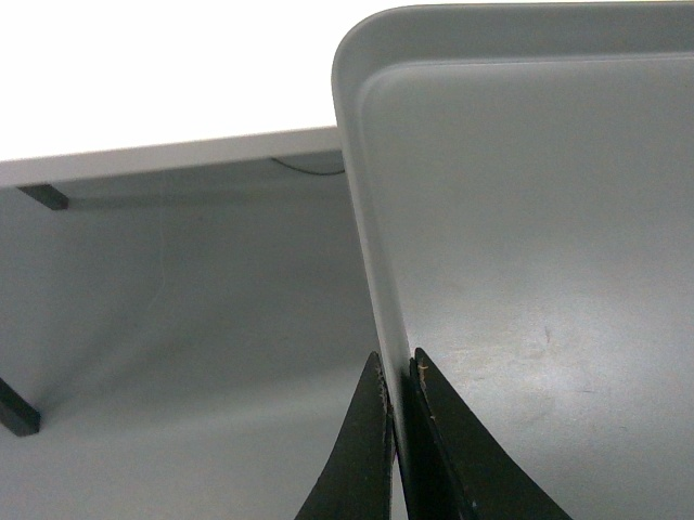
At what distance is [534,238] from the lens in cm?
12.2

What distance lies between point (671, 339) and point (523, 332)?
41 mm

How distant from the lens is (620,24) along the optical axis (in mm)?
171

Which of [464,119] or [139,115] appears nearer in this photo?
[464,119]

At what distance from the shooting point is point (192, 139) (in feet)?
0.85

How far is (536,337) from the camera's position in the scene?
10.9 centimetres

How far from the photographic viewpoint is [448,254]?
0.12m

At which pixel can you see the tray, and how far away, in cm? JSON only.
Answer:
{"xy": [521, 217], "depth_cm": 12.5}

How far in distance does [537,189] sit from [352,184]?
5.7 centimetres

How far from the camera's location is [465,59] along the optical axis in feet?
0.50

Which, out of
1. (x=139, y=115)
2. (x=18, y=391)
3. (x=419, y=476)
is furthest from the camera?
(x=18, y=391)

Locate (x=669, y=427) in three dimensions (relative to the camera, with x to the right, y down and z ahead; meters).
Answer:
(0.076, 0.039, 0.104)

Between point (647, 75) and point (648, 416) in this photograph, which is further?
point (647, 75)

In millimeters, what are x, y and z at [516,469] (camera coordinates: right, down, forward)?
(25, 30, 65)

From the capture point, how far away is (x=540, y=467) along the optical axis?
3.75 inches

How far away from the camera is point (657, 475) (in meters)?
0.10

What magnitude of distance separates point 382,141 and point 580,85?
0.259ft

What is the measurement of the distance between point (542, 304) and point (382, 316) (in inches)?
1.78
